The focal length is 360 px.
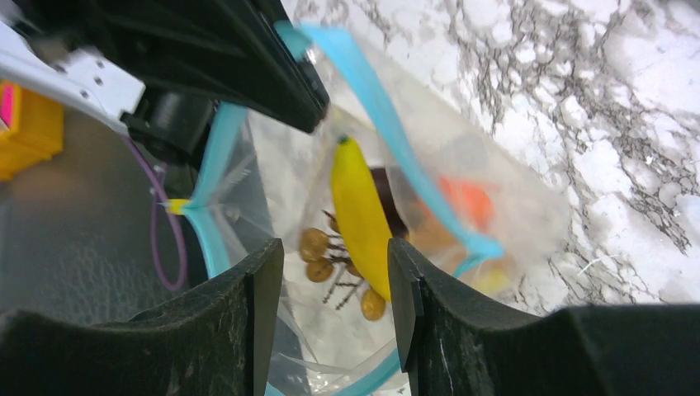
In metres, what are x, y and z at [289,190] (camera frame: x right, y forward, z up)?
(-0.080, 0.451, 0.012)

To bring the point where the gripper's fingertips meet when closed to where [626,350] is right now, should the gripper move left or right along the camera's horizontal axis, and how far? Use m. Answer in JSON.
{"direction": "right", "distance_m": 0.031}

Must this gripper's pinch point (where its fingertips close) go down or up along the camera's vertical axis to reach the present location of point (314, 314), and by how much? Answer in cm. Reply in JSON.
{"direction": "down", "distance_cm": 10.8}

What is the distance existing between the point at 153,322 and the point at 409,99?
417 millimetres

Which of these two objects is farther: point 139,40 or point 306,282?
point 306,282

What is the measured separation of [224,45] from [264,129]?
382 mm

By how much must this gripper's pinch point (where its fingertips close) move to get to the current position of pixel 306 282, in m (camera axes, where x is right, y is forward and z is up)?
(-0.046, 0.259, -0.075)

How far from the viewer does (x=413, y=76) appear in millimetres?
448

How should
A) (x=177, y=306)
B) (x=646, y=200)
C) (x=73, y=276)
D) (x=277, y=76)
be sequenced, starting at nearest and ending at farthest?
(x=177, y=306) < (x=277, y=76) < (x=646, y=200) < (x=73, y=276)

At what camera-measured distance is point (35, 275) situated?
1.757 ft

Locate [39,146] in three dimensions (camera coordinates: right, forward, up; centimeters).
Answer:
(-50.5, 56.9, 8.7)

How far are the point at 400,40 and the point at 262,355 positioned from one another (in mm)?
455

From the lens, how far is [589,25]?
0.400m

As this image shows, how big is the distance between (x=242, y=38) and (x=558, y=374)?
12.3cm

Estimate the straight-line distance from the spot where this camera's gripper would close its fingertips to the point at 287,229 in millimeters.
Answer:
296

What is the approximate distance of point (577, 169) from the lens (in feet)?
1.173

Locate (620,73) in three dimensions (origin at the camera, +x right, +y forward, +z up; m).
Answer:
(0.283, 0.374, 0.134)

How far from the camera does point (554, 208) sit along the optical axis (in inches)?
13.90

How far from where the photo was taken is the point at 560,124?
0.376 meters

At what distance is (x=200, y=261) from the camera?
0.455 meters

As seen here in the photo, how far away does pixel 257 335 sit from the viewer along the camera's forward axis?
0.342 feet

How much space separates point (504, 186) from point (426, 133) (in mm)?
107

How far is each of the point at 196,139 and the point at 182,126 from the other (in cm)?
2.2

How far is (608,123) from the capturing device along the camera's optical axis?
36.2 centimetres

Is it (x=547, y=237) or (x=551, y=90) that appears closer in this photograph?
(x=547, y=237)

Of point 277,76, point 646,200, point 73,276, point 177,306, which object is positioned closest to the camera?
point 177,306
